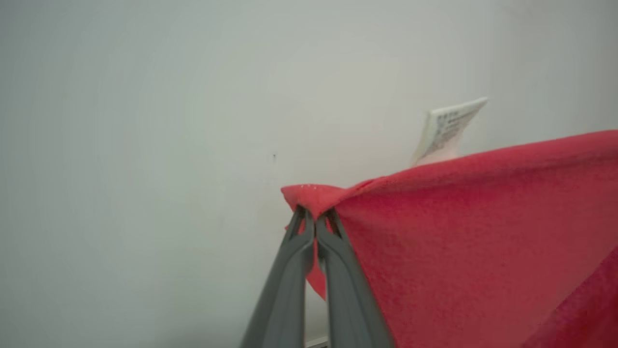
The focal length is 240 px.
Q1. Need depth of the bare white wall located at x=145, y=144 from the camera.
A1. Approx. 26.9 cm.

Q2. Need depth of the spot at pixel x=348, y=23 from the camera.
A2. Approx. 28.7 cm.

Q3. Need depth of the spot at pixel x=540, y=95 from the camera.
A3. Approx. 39.8 cm.

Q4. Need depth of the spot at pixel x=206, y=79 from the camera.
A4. Approx. 25.9 cm.

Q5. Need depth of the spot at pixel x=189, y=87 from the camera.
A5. Approx. 25.8 cm.

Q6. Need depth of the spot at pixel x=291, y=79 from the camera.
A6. Approx. 28.1 cm.

